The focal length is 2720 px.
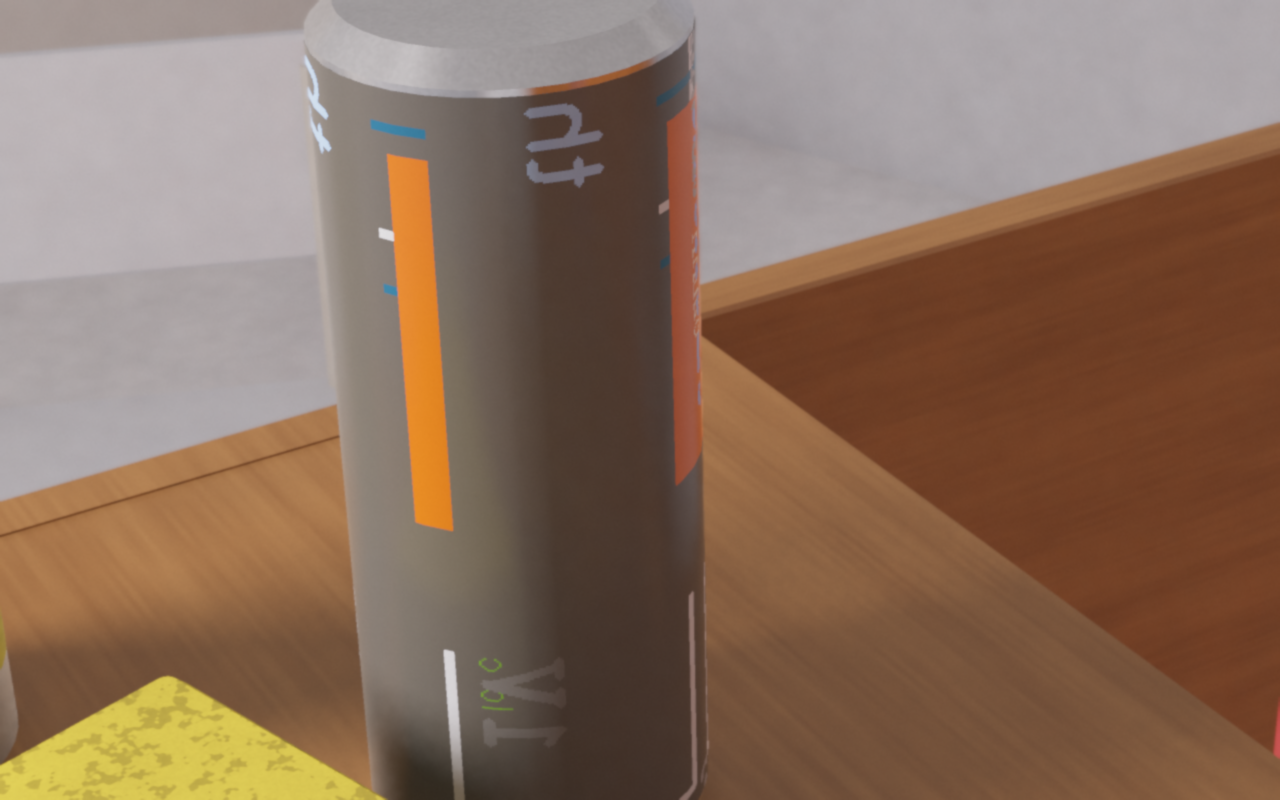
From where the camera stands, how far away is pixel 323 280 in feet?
9.190

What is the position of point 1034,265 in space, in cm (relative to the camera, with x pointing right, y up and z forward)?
(9.0, 3.1, 61.9)

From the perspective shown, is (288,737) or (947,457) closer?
(288,737)

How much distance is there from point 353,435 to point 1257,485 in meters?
0.364

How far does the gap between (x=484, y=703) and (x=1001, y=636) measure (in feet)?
0.370

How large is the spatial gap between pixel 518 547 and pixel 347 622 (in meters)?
0.105

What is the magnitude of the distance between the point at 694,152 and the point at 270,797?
0.346 feet

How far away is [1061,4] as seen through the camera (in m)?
4.106

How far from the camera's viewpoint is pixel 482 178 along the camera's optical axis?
1.153 ft

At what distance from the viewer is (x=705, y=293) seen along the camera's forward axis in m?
0.586

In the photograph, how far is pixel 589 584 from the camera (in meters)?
0.383

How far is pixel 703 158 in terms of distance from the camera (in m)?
4.511

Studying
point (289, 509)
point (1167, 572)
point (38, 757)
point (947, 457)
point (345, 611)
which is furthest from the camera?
point (1167, 572)

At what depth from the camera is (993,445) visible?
2.088 feet

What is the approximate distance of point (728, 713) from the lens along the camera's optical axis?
0.448 meters

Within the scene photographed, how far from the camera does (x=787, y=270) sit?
59.4 centimetres

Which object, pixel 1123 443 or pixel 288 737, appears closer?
pixel 288 737

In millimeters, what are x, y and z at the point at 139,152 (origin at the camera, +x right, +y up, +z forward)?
(-500, 247, 2714)

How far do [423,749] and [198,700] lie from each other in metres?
0.034

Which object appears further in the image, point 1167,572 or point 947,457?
point 1167,572

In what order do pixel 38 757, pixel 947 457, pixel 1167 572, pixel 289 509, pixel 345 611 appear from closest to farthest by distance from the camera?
pixel 38 757 < pixel 345 611 < pixel 289 509 < pixel 947 457 < pixel 1167 572

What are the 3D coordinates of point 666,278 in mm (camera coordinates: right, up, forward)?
(4, 17, 371)

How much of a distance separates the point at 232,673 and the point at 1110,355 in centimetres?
26.2
